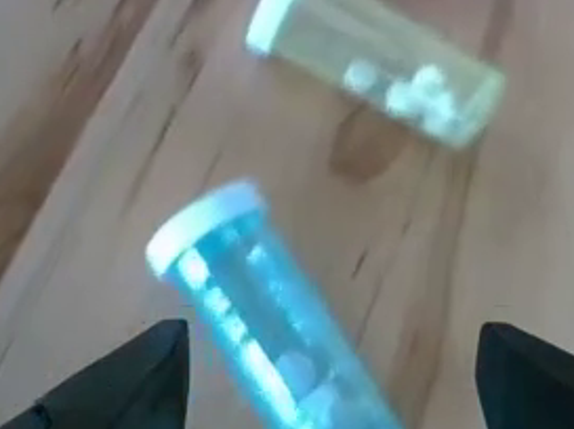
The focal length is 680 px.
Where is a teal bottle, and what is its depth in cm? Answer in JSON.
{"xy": [280, 341], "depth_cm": 14.0}
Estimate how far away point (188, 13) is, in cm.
17.8
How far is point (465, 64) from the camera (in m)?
0.170
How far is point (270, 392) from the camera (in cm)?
13.9
